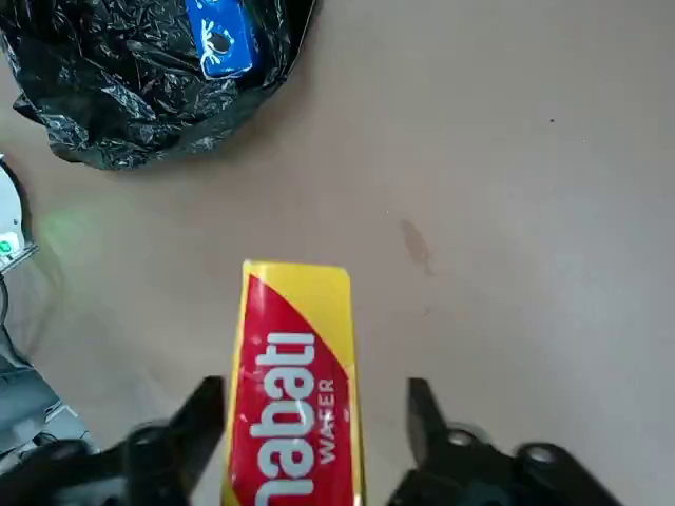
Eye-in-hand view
Report the depth value at the spot at <445, 90>. Measure in m. Round it. Answer in JSON.
=> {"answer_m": 0.42}
Would the spot at <110, 150> be more than 0.83m from the camera in this shot? Answer in JSON.
=> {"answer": false}
What's the camera depth reading for the spot at <179, 220>? Measure in m. Round it. Answer in JSON.
=> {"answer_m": 0.55}
How far is the spot at <557, 178> to the spot at <110, 150>? Measure in m. Round it. Answer in JSON.
=> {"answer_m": 0.49}
